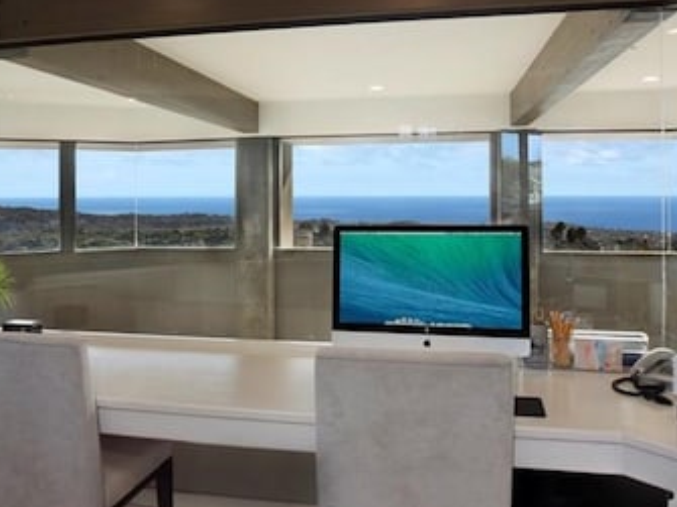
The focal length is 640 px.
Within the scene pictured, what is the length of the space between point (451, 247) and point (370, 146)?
266cm

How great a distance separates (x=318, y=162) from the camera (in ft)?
16.2

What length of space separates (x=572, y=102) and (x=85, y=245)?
2.90 metres

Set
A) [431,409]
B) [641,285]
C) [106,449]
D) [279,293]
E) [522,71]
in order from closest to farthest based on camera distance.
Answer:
[431,409]
[106,449]
[641,285]
[522,71]
[279,293]

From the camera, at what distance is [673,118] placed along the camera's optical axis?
10.2 ft

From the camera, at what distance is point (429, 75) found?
4.02 m

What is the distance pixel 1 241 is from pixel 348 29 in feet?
7.20

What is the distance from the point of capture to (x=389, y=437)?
1.68m

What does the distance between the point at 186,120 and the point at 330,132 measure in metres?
1.25

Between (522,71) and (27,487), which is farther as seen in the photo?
(522,71)

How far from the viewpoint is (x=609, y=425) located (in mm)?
1885

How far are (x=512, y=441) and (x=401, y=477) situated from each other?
293mm

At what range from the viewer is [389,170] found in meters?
4.74

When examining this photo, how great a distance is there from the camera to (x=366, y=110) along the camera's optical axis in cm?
476

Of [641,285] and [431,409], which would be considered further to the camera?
[641,285]

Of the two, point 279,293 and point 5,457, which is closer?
point 5,457

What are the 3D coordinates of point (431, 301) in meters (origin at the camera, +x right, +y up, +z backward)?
(0.31, -0.16, -2.27)

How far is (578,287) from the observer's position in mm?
3057

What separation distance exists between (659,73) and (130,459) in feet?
8.33

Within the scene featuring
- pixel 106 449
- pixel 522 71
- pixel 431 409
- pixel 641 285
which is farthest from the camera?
pixel 522 71

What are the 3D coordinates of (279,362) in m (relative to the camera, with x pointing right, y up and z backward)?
(-0.24, -0.42, -2.49)

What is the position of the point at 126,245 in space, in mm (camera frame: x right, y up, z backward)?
(-1406, 55, -4062)

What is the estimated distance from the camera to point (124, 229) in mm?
4044
